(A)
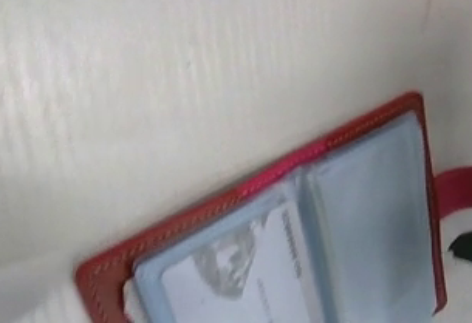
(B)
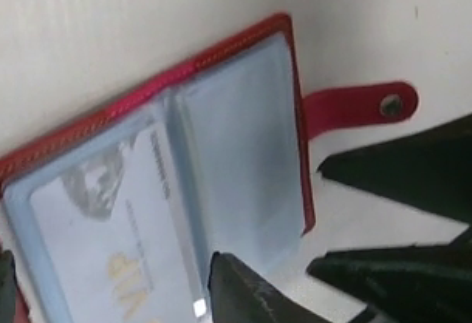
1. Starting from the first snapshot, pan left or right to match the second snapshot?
right
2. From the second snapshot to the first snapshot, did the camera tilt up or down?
up
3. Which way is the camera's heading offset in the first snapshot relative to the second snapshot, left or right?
left
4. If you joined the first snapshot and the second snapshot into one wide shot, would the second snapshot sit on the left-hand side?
no
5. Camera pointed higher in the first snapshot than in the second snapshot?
yes
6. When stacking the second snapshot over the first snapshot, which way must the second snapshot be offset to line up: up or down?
down
